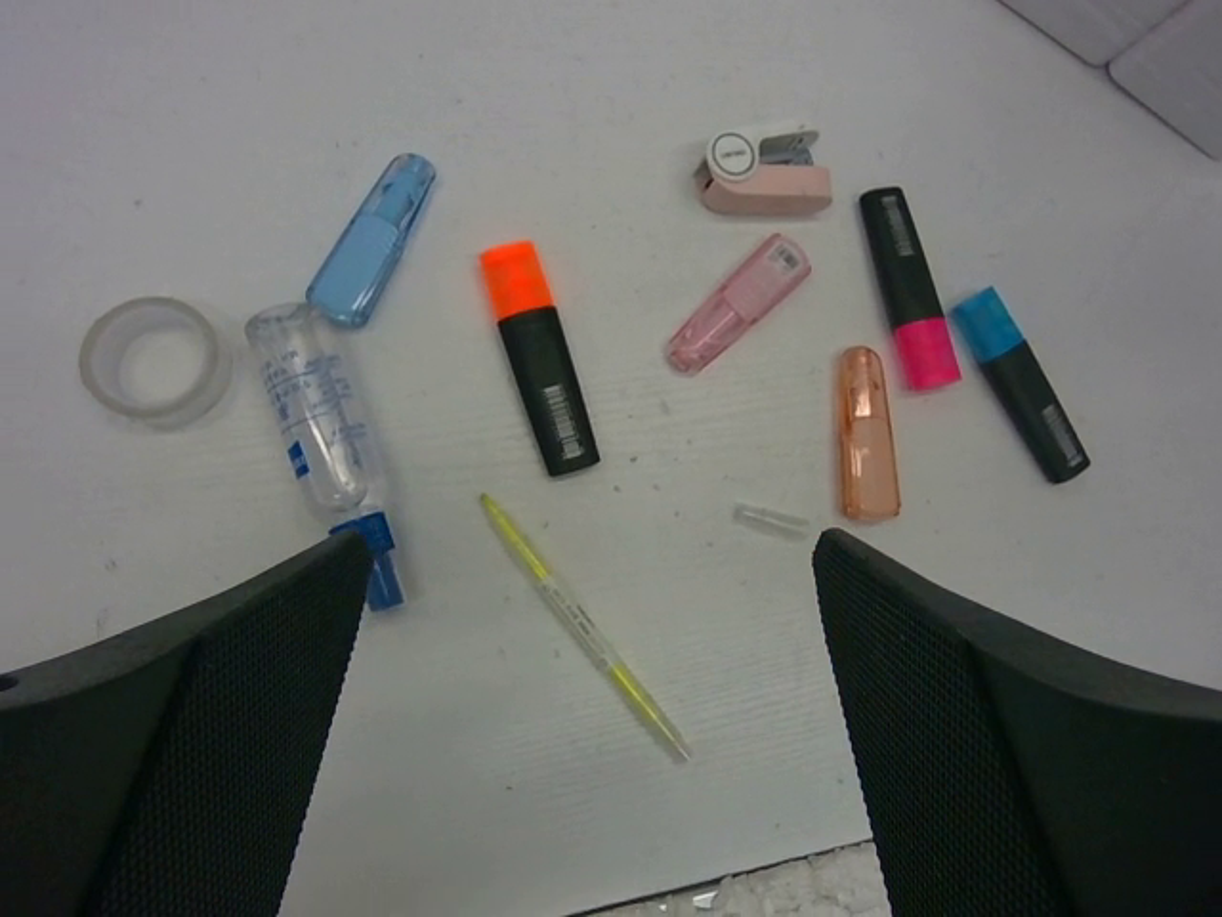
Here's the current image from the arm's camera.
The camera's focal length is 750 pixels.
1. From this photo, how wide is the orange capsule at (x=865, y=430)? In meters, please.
0.026 meters.
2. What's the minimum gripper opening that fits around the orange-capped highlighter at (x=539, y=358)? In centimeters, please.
2.6 centimeters.
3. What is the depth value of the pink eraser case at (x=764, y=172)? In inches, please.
13.8 inches.
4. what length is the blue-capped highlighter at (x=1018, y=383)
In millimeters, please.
105 millimeters.
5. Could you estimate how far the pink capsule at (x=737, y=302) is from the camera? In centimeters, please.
34.9 centimeters.
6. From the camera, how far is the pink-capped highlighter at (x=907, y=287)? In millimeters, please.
366 millimeters.
